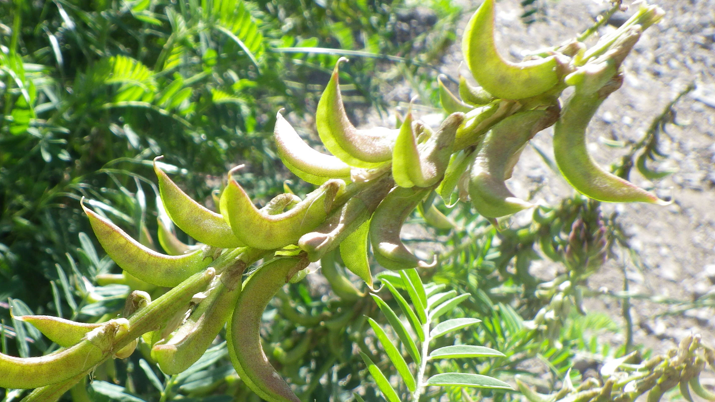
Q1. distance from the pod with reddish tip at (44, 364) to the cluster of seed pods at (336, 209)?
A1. Best guess: 0.065m.

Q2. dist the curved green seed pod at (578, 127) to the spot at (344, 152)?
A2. I'd say 0.047m.

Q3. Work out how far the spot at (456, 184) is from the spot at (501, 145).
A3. Best guess: 0.014m.

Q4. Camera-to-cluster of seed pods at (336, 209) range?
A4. I'd say 0.199m.

